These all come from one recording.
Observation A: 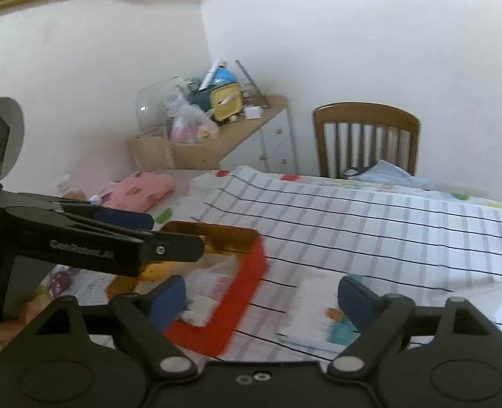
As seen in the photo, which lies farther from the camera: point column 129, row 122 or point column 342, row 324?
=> Point column 129, row 122.
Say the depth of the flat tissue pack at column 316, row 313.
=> 33.4 centimetres.
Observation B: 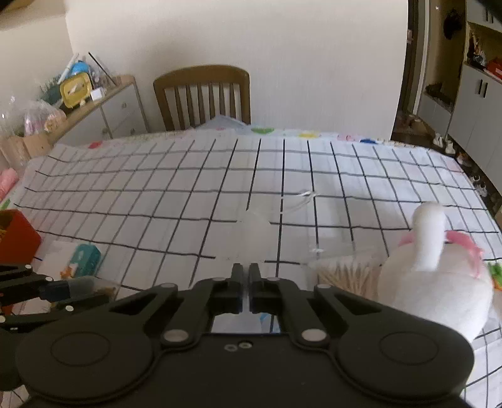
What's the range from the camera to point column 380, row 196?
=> 26.5 centimetres.
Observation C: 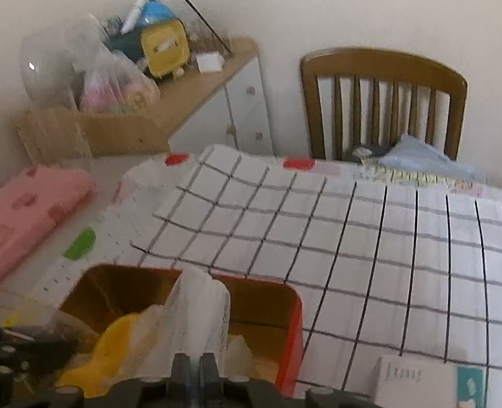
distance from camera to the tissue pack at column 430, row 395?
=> 21.8 centimetres.
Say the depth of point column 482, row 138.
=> 101.2 centimetres.
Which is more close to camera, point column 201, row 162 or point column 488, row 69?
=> Point column 201, row 162.
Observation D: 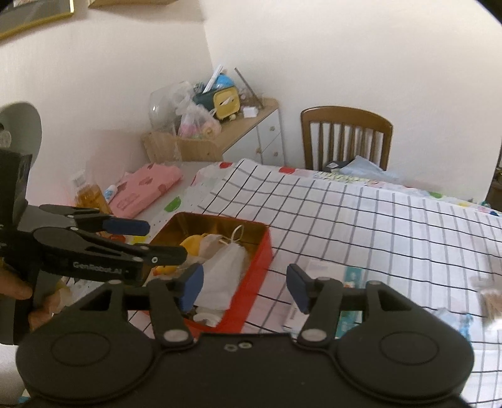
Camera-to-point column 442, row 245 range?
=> 31.8 centimetres.
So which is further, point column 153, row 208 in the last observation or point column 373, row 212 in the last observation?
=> Point column 153, row 208 in the last observation.
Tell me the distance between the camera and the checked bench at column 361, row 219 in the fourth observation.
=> 41.4 centimetres.
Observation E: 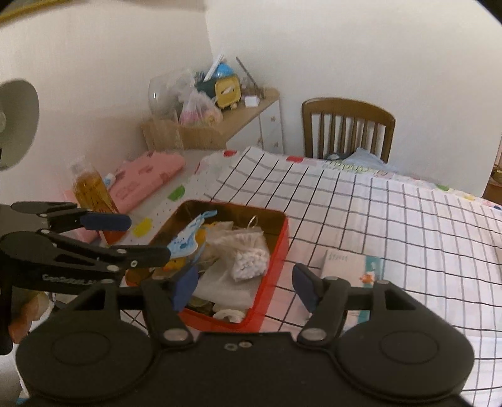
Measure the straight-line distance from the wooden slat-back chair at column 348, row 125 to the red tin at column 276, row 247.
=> 97.6 centimetres.
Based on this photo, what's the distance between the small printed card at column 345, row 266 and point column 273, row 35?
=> 111.3 centimetres.
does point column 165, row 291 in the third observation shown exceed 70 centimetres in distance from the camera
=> No.
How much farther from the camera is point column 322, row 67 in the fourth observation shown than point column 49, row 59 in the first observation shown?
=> 28.7 centimetres.
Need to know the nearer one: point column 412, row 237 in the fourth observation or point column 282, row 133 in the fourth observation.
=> Point column 412, row 237 in the fourth observation.
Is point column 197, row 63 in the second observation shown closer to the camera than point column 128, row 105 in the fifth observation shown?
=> No.
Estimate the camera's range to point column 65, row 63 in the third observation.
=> 64.8 centimetres.
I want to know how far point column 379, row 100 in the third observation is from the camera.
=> 102.4 centimetres.
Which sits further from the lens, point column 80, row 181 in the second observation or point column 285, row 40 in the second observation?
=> Point column 285, row 40 in the second observation.
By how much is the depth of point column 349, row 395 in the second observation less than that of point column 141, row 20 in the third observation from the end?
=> 90.4 centimetres.
